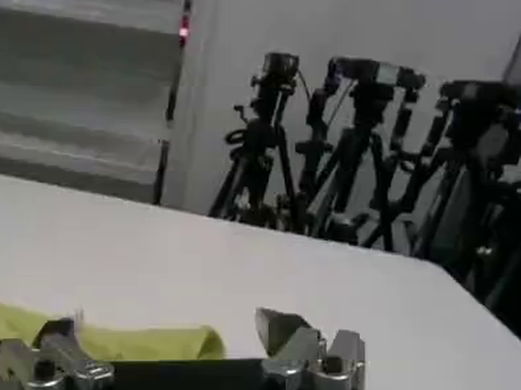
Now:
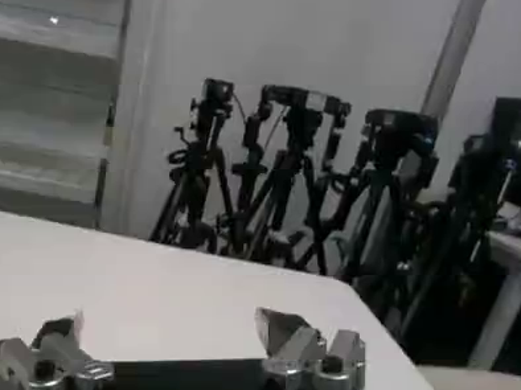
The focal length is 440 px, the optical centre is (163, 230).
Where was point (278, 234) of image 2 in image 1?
[341, 216]
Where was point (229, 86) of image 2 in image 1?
[295, 59]
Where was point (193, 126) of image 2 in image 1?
[253, 104]
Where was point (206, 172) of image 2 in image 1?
[268, 152]
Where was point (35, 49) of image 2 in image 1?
[92, 30]
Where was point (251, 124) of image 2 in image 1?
[316, 101]
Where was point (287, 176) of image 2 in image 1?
[353, 155]
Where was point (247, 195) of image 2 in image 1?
[310, 175]
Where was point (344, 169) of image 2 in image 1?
[415, 148]
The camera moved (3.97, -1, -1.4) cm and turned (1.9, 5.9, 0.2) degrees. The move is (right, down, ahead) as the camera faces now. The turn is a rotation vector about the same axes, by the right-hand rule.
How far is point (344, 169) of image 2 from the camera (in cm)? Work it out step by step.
In image 1: (415, 148)
Lens distortion: small
With the camera's turn undone = (415, 148) rotated by (-1.9, -5.9, -0.2) degrees = (357, 166)
Disparity in x = 357 - 344 = 13 px
Pixels from centre = 357 - 163 = 194 px
Depth = (focal length * move right - pixels from centre * move ahead) / disparity = (440 * 3.97 - 194 * (-1.4)) / 13 = (1746.8 - (-271.6)) / 13 = 2018.4 / 13 = 155.3 cm
